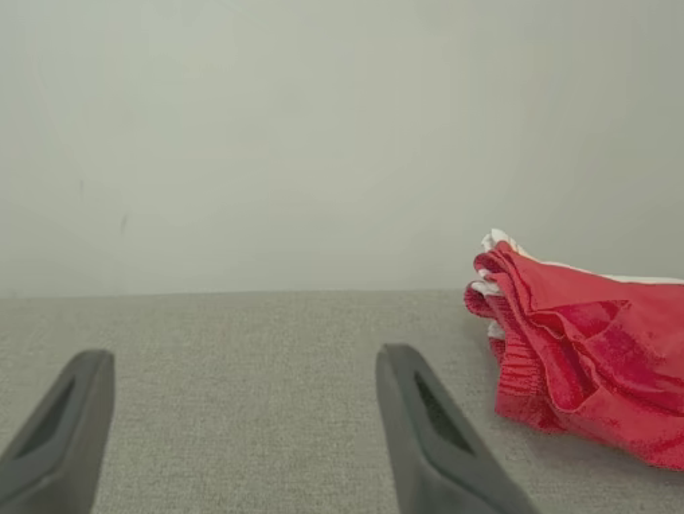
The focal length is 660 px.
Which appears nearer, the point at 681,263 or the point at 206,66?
the point at 206,66

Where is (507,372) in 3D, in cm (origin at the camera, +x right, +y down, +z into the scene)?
(7.3, 5.2, 30.0)

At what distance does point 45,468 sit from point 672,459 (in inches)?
10.76

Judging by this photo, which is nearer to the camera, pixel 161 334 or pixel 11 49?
pixel 161 334

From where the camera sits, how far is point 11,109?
548mm

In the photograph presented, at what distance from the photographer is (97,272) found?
604 millimetres

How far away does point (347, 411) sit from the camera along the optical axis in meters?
0.323

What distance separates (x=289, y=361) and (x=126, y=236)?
0.970ft

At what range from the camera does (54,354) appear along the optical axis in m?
0.368

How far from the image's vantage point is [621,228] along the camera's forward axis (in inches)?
24.37

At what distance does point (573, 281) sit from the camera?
36.9cm

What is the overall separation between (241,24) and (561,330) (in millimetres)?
363

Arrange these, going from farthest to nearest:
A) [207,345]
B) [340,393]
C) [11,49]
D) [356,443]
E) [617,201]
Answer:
[617,201], [11,49], [207,345], [340,393], [356,443]

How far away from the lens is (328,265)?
61.6 cm

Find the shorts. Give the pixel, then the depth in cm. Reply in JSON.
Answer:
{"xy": [657, 380], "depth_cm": 28.3}

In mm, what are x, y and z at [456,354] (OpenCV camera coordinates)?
(64, 55, 379)

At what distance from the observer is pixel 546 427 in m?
0.308

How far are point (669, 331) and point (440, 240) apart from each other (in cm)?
32.9
